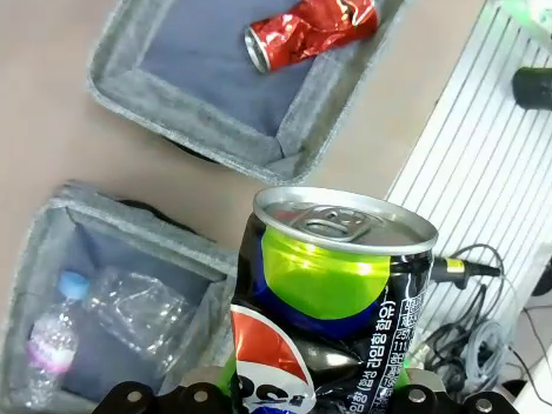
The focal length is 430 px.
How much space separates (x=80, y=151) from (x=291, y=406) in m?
0.37

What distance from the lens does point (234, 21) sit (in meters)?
0.43

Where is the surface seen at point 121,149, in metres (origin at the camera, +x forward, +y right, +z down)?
(0.417, -0.158, -0.060)

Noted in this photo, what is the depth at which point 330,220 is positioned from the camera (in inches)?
4.88

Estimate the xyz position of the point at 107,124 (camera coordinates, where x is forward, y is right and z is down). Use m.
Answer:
(0.408, -0.171, -0.086)

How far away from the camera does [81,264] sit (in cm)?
39.9

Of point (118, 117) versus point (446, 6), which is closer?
point (118, 117)

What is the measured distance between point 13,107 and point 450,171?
1.758ft

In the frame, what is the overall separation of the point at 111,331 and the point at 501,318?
60.2cm

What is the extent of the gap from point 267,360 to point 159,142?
35.1 centimetres

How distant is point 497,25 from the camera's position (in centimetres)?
53.9

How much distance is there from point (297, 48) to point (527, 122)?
1.336 feet

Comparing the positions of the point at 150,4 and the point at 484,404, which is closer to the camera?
the point at 484,404

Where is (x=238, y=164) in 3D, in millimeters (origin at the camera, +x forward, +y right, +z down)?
(386, -34, -39)

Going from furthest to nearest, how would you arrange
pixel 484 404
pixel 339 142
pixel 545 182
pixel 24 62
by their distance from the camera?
pixel 545 182, pixel 339 142, pixel 24 62, pixel 484 404

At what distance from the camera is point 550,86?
492 mm

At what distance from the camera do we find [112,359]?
16.49 inches

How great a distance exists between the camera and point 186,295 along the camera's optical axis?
1.486ft

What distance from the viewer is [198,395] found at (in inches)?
4.33

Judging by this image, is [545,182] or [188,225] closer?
[188,225]

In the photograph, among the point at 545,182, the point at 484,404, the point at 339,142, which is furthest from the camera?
the point at 545,182

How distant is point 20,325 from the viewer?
346mm

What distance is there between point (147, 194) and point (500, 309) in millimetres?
575
